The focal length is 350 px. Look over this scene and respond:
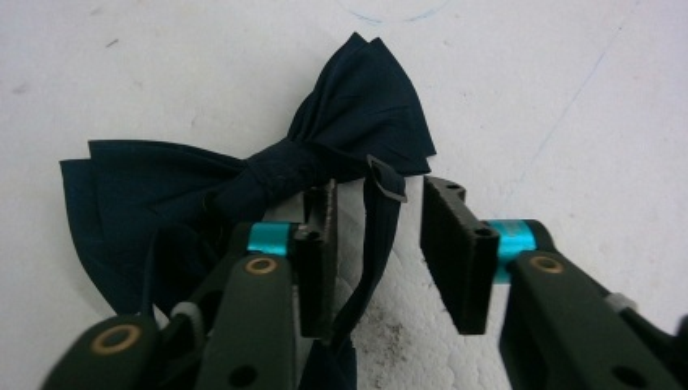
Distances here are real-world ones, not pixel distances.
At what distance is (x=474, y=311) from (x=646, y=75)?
171mm

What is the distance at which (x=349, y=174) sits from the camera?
104 mm

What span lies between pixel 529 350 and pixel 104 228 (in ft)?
0.351

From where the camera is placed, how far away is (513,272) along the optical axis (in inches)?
2.62

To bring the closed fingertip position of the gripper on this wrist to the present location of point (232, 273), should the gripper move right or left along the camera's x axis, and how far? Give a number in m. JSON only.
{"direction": "left", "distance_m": 0.029}

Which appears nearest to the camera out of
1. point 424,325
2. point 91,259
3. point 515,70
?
point 91,259

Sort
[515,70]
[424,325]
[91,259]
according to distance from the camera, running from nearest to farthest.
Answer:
[91,259] < [424,325] < [515,70]

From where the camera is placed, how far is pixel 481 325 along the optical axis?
7.5 cm

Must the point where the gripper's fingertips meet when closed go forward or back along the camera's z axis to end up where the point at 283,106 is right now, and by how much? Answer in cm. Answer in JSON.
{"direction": "forward", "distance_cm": 2.0}

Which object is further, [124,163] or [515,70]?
[515,70]

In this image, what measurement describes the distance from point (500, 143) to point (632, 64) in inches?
3.49

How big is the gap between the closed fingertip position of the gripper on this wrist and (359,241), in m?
0.016

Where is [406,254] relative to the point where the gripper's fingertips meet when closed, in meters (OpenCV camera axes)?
(0.013, 0.015, 0.013)

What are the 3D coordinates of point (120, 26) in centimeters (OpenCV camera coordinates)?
(-8.3, -6.2, 13.0)

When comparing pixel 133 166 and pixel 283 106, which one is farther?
pixel 283 106

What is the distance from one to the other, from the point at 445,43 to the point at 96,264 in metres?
0.152

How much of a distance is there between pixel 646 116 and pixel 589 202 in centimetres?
5.7

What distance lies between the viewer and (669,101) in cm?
16.6

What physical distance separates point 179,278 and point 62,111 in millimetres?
82

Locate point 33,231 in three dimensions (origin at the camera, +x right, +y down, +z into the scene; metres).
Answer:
(-0.095, 0.011, 0.107)

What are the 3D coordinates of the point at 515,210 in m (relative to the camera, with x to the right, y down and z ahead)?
(0.067, 0.006, 0.137)

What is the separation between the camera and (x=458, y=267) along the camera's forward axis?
0.248 feet

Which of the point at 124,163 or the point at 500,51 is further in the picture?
the point at 500,51

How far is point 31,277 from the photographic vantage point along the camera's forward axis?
10.4 cm

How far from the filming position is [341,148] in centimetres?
11.1

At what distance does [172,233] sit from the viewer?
0.093 meters

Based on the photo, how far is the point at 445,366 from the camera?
0.117 metres
